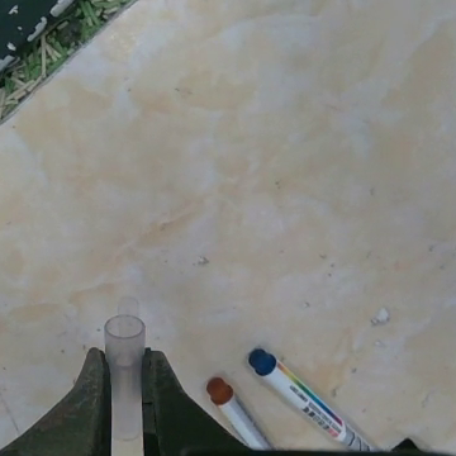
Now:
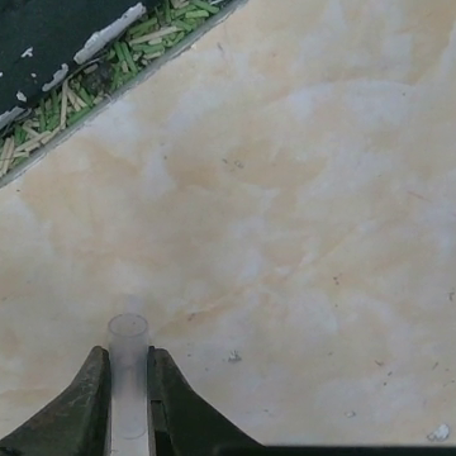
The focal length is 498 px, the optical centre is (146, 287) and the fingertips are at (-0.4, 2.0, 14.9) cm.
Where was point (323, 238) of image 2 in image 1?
[263, 149]
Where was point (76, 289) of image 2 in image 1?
[67, 210]
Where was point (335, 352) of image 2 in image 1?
[285, 249]
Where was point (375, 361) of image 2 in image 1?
[319, 255]
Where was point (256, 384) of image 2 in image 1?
[224, 283]
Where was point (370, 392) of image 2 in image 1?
[318, 283]
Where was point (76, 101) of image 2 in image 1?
[53, 53]
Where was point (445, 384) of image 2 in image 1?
[379, 271]
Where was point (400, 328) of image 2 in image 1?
[336, 224]
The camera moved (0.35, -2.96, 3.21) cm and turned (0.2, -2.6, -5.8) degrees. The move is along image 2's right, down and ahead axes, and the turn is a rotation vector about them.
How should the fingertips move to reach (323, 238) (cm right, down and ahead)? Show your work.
In image 1: (263, 149)
Lens distortion: small
With the camera's turn undone = (263, 149) rotated by (-0.2, 2.6, 5.8) degrees = (300, 163)
Disparity in y = 163 - 238 = -75 px
Pixels from centre = 163 - 287 = -124 px
Depth = (focal length * move down - pixels from centre * move ahead) / disparity = (498 * (-2.96) - (-124) * 3.21) / (-75) = (-1474.08 - (-398.04)) / (-75) = -1076.04 / (-75) = 14.3 cm
Right of the camera = (x - centre x) * depth / focal length = (323 - 146) * 14.3 / 498 = 5.1 cm
Down from the camera = (y - centre y) * depth / focal length = (238 - 287) * 14.3 / 498 = -1.4 cm
From the fingertips = (right, down, depth) - fingertips = (5.1, -1.4, 14.3) - (-0.4, 2.0, 14.9) = (5.5, -3.4, -0.6) cm
Is that point where the fingertips would close? no
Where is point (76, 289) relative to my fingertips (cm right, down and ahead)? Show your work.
In image 1: (67, 210)
Lens distortion: small
With the camera's turn undone = (67, 210) rotated by (-0.2, 2.6, 5.8) degrees = (98, 206)
Disparity in y = 206 - 289 = -83 px
Pixels from centre = 206 - 287 = -81 px
Depth = (focal length * move down - pixels from centre * move ahead) / disparity = (498 * (-2.96) - (-81) * 3.21) / (-83) = (-1474.08 - (-260.01)) / (-83) = -1214.07 / (-83) = 14.6 cm
Right of the camera = (x - centre x) * depth / focal length = (76 - 146) * 14.6 / 498 = -2.1 cm
Down from the camera = (y - centre y) * depth / focal length = (289 - 287) * 14.6 / 498 = 0.1 cm
From the fingertips = (right, down, depth) - fingertips = (-2.1, 0.1, 14.6) - (-0.4, 2.0, 14.9) = (-1.7, -1.9, -0.3) cm
Is that point where the fingertips would close? maybe
